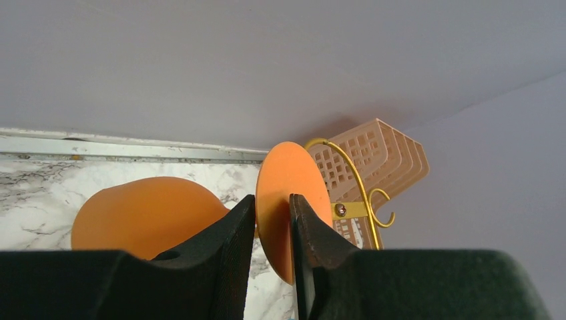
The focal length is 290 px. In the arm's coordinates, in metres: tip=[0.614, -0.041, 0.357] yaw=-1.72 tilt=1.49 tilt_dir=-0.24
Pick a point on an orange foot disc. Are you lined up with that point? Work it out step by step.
Orange foot disc: pixel (290, 173)
Where the gripper would land if it went straight down: (271, 199)
Error right in the image ≈ 0.006 m
Error up in the image ≈ 0.015 m
Image right, in the arm's axes = (cos(yaw), sin(yaw)) = (cos(-1.72), sin(-1.72)) = (-0.149, -0.989)
Image up, in the arm's axes = (-sin(yaw), cos(yaw)) = (0.989, -0.149)
Move = error right × image right + error up × image up = 0.006 × (-0.149, -0.989) + 0.015 × (0.989, -0.149) = (0.014, -0.008) m
New position = tip + move = (0.614, -0.041) + (0.014, -0.008) = (0.628, -0.049) m
Length of the move = √(0.014² + (-0.008)²) = 0.016 m
Lined up (within 0.02 m)? 0.016 < 0.02, so yes
